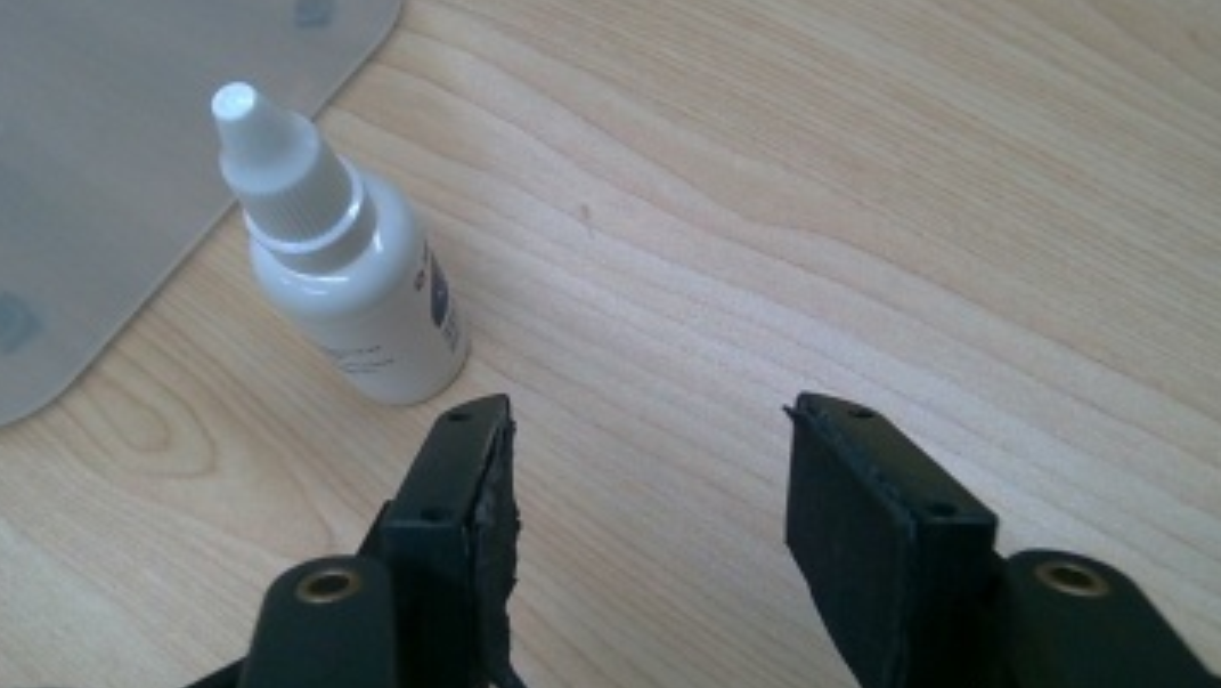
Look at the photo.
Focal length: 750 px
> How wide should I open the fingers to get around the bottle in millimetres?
Around 30 mm, I'd say.
